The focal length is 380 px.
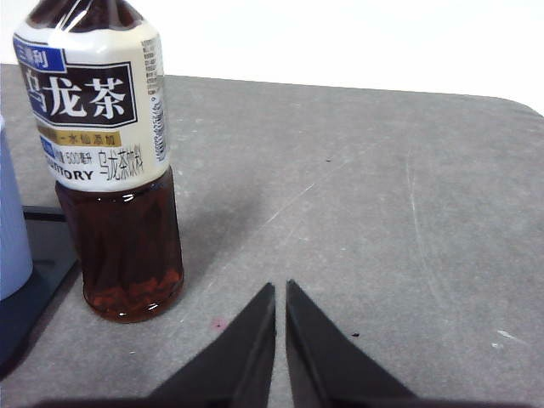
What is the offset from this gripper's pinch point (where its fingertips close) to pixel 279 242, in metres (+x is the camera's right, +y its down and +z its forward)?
(-0.001, 0.004, 0.197)

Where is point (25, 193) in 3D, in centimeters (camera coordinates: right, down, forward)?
(-23.0, -0.8, 35.0)

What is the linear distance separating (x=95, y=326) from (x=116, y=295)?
28 millimetres

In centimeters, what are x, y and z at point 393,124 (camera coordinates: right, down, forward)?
(16.5, -11.3, 55.5)

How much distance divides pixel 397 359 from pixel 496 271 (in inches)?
5.20

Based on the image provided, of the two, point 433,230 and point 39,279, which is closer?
point 39,279

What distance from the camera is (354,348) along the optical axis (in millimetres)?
81

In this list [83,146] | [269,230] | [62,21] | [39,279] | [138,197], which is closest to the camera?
[62,21]

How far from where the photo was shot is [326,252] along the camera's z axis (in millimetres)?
315

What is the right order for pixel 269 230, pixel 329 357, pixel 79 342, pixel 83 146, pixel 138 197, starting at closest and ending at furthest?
pixel 329 357 < pixel 83 146 < pixel 138 197 < pixel 79 342 < pixel 269 230

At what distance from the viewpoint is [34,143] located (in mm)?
428

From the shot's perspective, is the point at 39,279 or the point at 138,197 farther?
the point at 39,279

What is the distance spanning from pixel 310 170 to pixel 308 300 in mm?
326

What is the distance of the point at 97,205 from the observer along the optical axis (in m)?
0.195

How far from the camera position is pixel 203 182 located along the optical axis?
38.8cm

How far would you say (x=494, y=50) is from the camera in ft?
2.072

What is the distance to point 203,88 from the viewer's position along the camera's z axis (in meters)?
0.619

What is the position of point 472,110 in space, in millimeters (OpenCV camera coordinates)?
(317, -151, 632)

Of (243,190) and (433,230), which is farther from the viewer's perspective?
(243,190)

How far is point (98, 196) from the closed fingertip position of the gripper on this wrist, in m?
0.119

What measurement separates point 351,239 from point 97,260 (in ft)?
0.656

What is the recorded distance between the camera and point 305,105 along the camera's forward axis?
23.32 inches

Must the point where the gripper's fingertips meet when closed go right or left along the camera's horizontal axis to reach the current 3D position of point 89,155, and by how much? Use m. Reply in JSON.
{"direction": "left", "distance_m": 0.089}

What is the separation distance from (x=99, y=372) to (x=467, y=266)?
0.275m

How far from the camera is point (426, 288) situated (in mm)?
289

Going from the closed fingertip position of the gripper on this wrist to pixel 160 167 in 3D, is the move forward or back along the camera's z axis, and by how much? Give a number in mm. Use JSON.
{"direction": "forward", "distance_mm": 80}

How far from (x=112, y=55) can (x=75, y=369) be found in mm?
171
